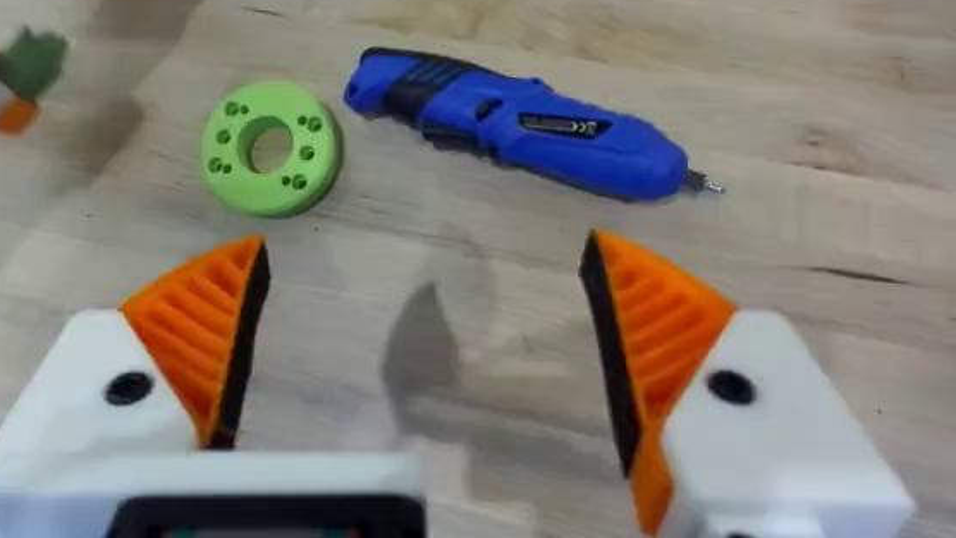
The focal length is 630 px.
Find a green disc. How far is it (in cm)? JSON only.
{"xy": [262, 107], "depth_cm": 40.5}
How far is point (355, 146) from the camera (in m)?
0.414
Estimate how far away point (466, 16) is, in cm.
42.0
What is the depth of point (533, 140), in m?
0.357
